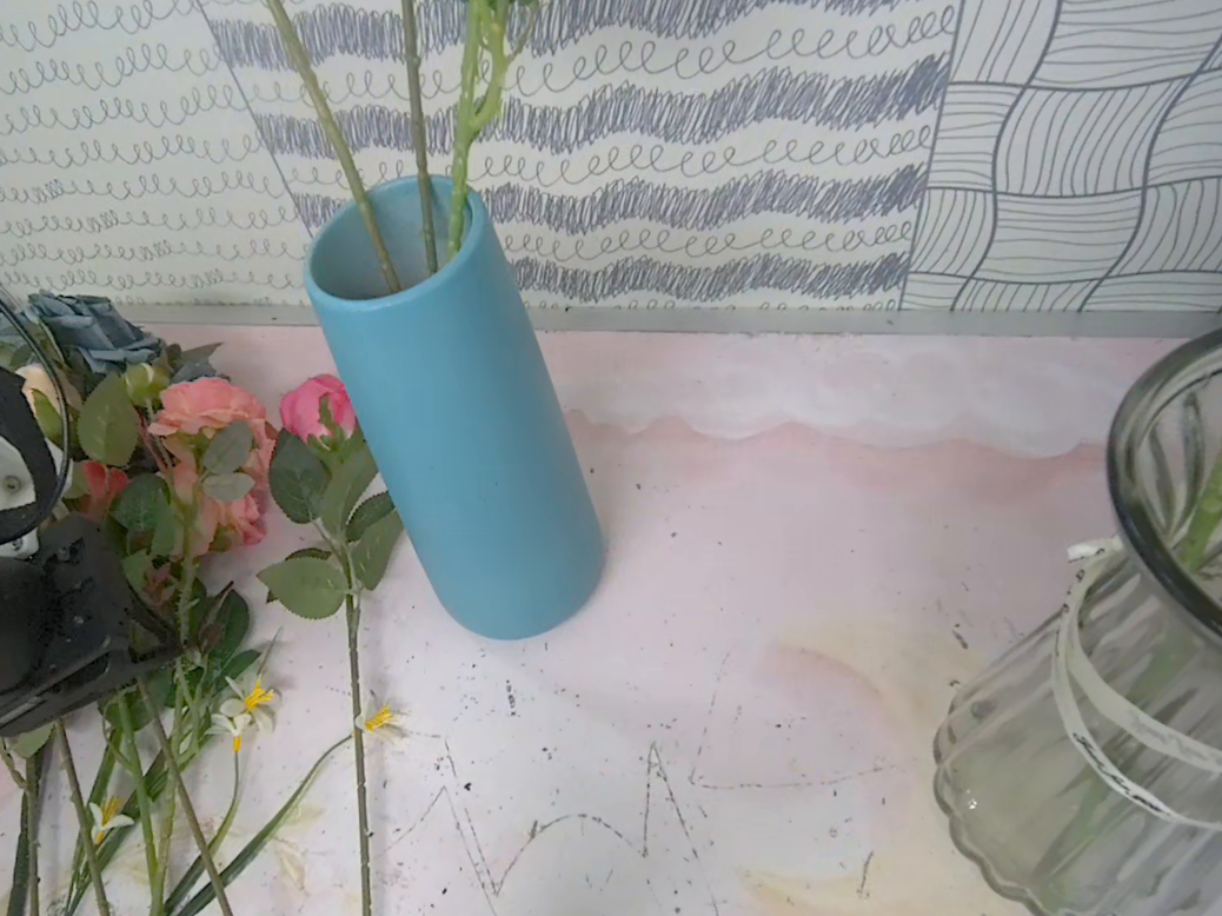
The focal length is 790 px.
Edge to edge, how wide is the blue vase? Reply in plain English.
Close to 3.1 in.

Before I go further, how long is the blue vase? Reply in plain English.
It measures roughly 8.4 in.

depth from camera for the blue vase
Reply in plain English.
It's 11.3 in away.

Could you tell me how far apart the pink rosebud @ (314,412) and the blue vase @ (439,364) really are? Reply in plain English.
9.3 in or so.

